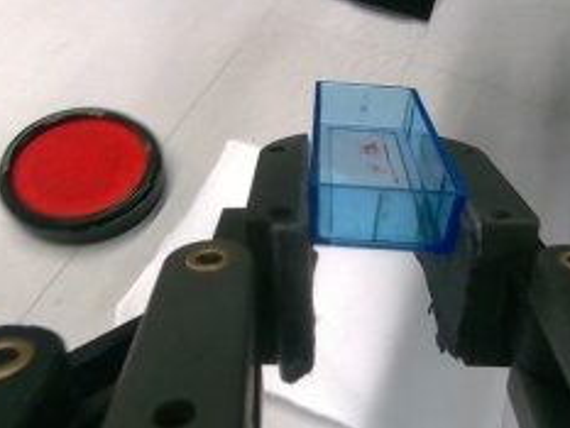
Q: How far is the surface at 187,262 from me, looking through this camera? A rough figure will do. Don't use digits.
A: Eight centimetres.
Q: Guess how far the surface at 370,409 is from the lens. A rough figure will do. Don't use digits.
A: Nineteen centimetres.
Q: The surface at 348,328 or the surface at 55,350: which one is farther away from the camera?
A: The surface at 348,328.
